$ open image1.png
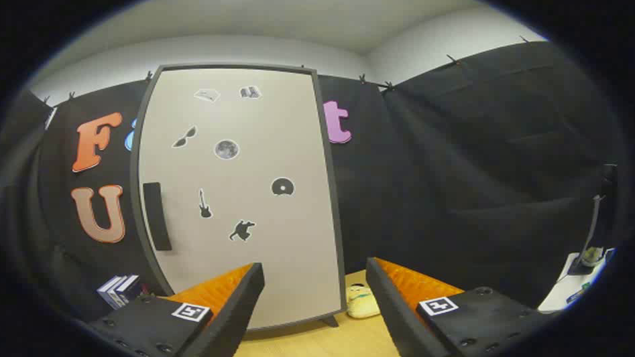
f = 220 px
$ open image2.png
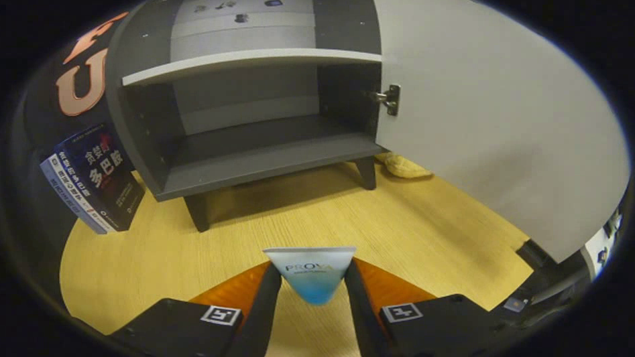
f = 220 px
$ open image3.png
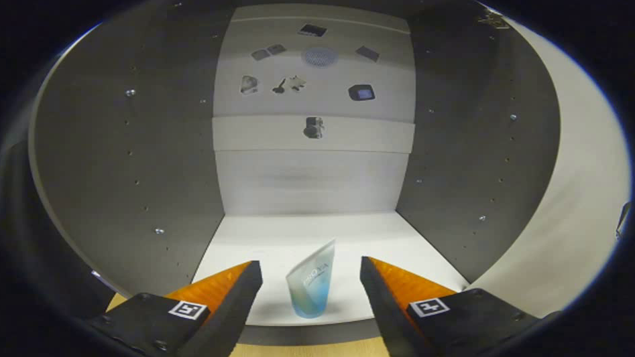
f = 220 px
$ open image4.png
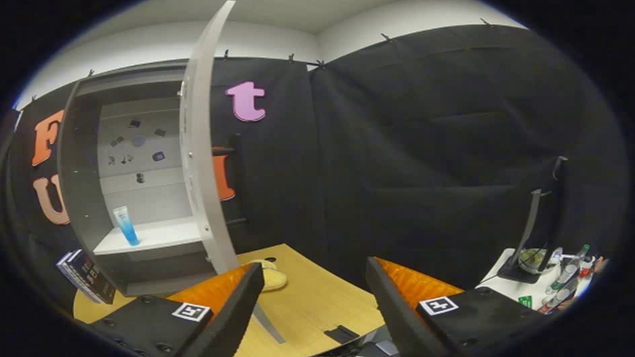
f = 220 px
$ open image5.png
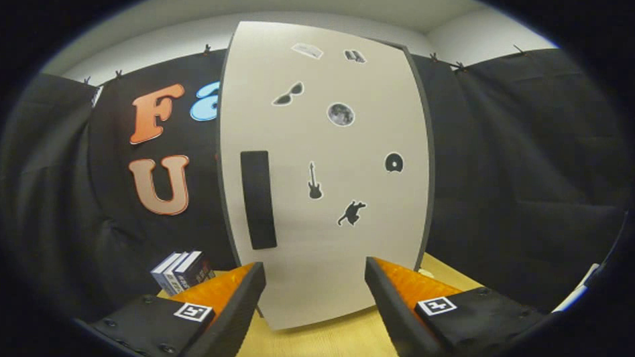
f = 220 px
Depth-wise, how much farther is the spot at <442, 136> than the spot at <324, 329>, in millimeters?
557 millimeters

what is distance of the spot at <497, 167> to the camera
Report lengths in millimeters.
880 millimeters

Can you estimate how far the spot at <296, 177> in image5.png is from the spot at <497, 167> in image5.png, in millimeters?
1145 millimeters

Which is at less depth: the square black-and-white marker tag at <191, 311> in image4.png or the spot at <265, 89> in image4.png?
the square black-and-white marker tag at <191, 311> in image4.png

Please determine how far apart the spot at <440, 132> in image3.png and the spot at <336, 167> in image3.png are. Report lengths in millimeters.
209 millimeters

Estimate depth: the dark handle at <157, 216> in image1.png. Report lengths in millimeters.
267 millimeters

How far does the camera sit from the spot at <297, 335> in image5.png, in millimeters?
437 millimeters

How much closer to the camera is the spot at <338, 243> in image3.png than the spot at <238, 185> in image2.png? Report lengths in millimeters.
101 millimeters

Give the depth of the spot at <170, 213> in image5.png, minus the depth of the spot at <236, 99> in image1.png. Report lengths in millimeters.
398 millimeters

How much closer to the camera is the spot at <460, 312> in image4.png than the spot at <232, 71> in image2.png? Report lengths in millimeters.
390 millimeters

